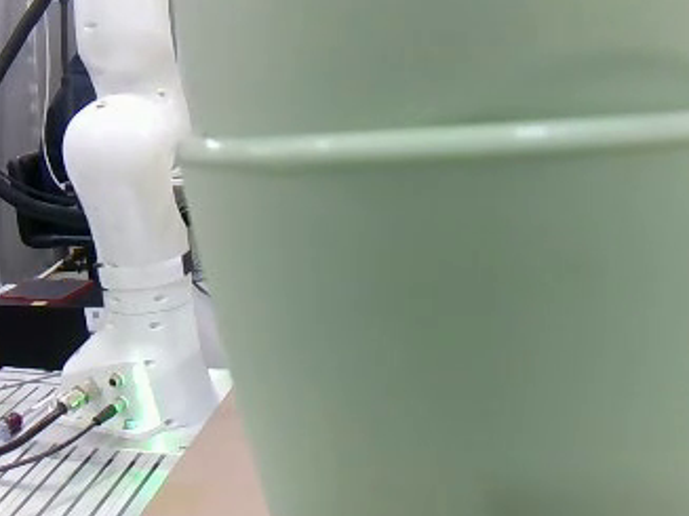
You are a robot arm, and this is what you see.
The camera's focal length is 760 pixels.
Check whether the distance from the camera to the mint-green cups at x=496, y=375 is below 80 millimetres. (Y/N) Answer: Y
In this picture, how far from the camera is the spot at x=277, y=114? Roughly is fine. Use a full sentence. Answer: From the lens, the spot at x=277, y=114 is about 67 millimetres away.
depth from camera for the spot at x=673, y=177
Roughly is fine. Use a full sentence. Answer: Along the camera's viewing axis, the spot at x=673, y=177 is 57 millimetres out.
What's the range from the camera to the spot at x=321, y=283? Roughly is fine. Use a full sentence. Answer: The z-distance from the camera to the spot at x=321, y=283 is 68 millimetres.
